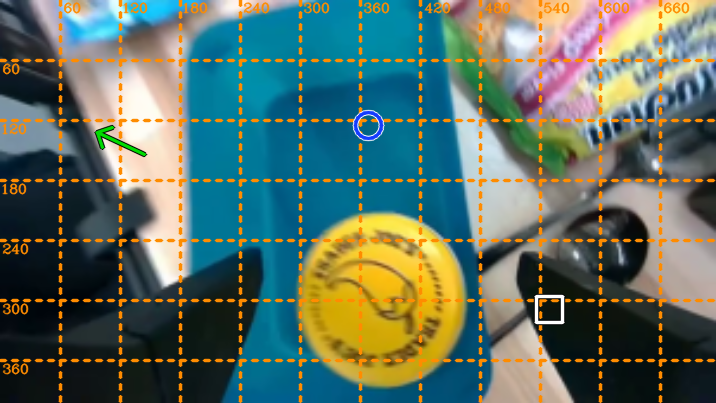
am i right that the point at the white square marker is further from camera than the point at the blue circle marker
No
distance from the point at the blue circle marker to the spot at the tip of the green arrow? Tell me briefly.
Approximately 207 mm.
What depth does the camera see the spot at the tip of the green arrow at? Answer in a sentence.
It's roughly 272 mm from the lens.
